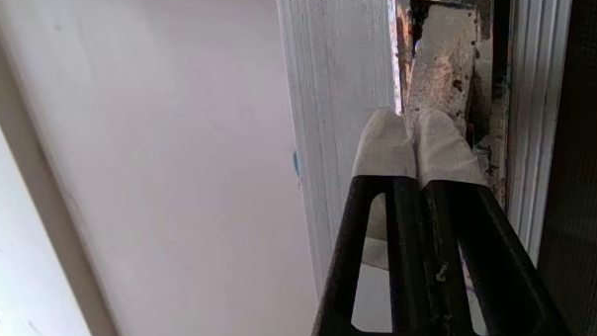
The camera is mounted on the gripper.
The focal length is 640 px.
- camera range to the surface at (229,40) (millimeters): 480
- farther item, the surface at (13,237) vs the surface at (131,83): surface at (13,237)
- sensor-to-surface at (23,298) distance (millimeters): 1137
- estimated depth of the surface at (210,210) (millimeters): 633
